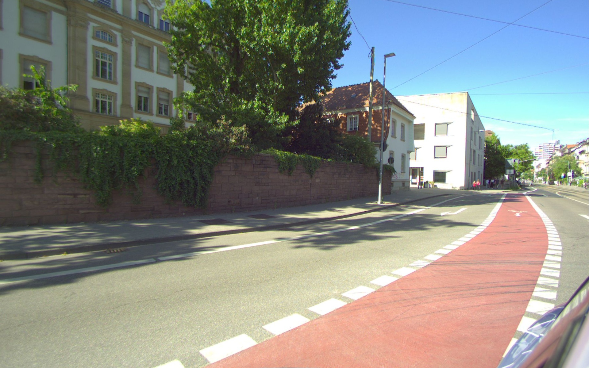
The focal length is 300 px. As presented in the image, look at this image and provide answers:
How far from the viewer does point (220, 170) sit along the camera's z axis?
11.6m

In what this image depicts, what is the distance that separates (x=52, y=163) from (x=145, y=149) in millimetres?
2403

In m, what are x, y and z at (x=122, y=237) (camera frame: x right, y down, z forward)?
(-4.08, 1.32, 7.37)

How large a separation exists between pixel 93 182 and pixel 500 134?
81.4m

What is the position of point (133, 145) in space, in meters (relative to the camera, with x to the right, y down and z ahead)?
(-4.90, -1.06, 9.51)

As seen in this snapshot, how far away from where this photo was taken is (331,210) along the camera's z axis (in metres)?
13.9

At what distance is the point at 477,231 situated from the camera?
9.08 metres

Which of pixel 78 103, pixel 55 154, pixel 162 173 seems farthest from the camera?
pixel 78 103

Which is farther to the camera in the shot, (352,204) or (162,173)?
(352,204)

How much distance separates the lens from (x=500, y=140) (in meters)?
72.4

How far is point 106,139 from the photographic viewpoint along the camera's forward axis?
9113mm

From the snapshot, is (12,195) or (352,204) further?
(352,204)

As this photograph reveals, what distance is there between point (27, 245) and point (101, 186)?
2889 millimetres

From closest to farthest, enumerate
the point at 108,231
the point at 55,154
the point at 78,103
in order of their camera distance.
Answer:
the point at 108,231 → the point at 55,154 → the point at 78,103

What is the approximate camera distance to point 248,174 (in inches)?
499

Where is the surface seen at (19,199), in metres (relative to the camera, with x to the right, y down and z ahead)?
(-7.28, 0.48, 8.18)

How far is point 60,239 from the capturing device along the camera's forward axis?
699 centimetres

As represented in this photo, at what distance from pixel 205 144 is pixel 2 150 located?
544 cm

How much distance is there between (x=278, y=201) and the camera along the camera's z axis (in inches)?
553

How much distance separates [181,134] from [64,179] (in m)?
3.59

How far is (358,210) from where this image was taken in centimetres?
1426

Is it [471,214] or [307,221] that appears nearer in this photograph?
[307,221]

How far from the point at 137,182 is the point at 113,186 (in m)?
0.68
